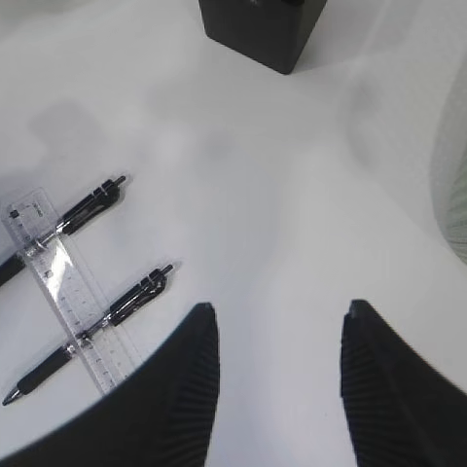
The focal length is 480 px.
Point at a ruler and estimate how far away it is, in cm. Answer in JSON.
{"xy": [31, 218], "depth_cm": 35.2}
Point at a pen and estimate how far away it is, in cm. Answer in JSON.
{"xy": [150, 287], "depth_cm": 34.2}
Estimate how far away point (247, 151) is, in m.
0.363
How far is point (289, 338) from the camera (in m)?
0.349
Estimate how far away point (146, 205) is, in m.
0.356
